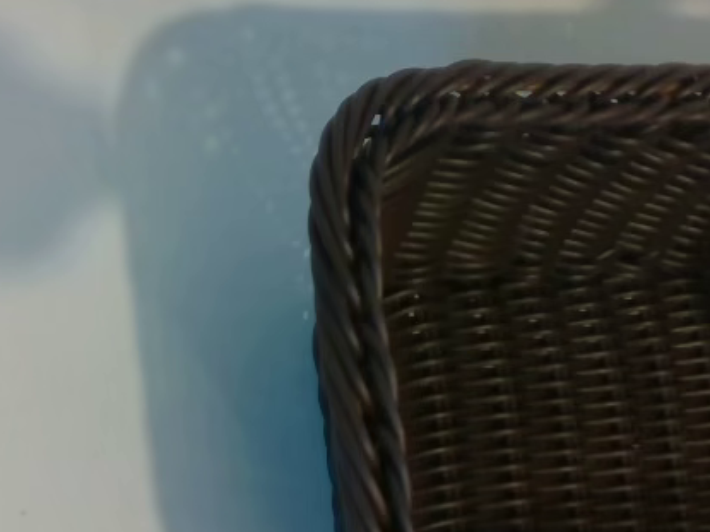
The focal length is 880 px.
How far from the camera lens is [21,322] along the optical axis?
272 millimetres

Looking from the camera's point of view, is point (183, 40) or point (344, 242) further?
point (183, 40)

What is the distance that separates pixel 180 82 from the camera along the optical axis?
0.971 ft

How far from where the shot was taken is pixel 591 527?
294 mm

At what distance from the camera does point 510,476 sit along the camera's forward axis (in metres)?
0.290

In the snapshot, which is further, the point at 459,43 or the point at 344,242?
the point at 459,43

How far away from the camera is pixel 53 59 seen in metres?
0.286

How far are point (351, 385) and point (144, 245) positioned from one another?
0.100m

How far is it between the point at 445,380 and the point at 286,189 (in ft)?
0.274

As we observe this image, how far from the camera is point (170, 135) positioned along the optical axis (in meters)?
0.293

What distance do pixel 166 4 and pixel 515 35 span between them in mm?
125

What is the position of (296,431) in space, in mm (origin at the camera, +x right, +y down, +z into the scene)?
(-19, 55, 289)

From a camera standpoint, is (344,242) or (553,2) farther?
(553,2)

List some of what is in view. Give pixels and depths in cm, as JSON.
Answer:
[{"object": "basket", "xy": [358, 428], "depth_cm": 21.9}]

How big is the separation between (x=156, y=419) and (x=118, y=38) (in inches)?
4.87

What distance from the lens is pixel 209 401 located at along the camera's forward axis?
283 mm

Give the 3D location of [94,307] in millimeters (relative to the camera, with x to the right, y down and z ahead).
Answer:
(-81, 13, 278)

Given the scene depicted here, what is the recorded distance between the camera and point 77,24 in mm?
289
